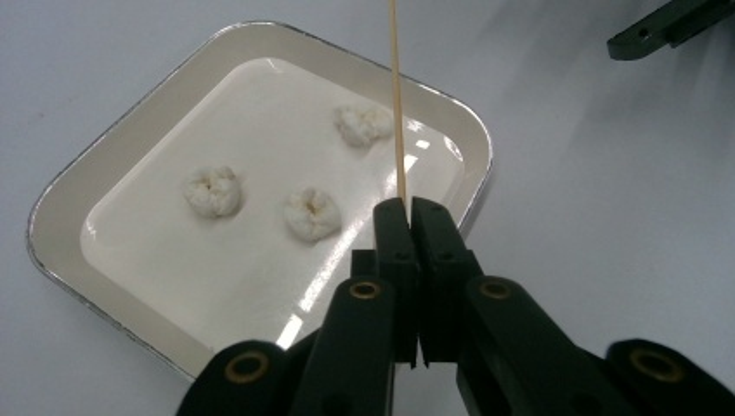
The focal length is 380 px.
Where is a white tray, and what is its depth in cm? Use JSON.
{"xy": [203, 283], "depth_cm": 15.1}
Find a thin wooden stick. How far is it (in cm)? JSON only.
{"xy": [394, 25], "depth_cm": 21.4}
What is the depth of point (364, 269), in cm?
8.4
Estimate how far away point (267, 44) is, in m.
0.198
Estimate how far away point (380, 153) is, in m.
0.178
